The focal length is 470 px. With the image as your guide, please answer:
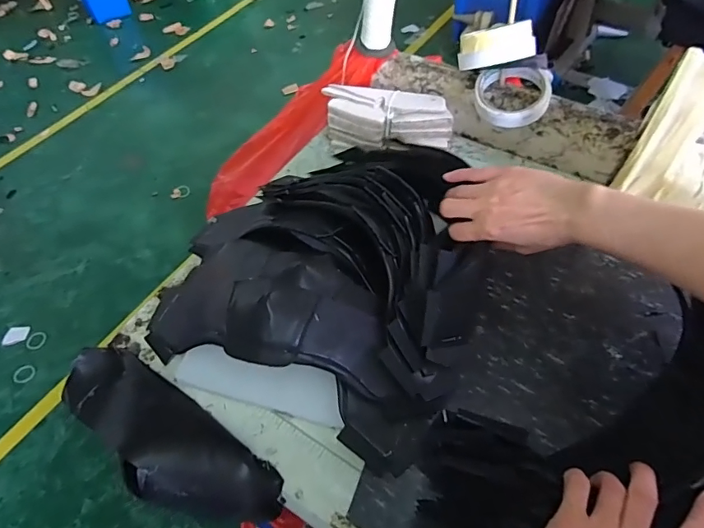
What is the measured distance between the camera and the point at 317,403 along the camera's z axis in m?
0.48

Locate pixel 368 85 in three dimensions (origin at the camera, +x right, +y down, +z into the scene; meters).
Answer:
(0.025, -0.280, 0.739)

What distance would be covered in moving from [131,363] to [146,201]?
145.0cm

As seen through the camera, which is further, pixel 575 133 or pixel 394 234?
pixel 575 133

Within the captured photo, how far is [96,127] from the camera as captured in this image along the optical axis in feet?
7.00

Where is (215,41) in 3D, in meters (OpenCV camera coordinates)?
(-0.743, -1.207, 2.563)

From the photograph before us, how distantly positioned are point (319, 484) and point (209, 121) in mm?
1943

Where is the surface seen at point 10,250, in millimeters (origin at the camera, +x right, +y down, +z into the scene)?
(-1235, -49, 1708)

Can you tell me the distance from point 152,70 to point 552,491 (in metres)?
2.62

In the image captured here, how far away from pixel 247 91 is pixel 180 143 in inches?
16.07

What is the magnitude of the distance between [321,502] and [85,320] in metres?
1.39

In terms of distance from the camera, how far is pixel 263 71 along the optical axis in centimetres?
228.7

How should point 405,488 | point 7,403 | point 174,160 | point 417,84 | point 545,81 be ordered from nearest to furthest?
point 405,488
point 545,81
point 417,84
point 7,403
point 174,160

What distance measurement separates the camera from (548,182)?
1.358 feet

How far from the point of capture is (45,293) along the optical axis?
1.60 meters

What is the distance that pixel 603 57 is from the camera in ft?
7.99

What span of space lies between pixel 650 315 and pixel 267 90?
6.568 feet

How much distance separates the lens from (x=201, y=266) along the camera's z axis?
580 mm

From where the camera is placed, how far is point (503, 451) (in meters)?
0.34

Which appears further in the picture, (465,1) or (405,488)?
(465,1)

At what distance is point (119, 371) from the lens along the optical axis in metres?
0.52

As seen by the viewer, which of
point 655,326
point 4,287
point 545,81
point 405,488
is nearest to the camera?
point 405,488

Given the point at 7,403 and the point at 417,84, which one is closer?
the point at 417,84
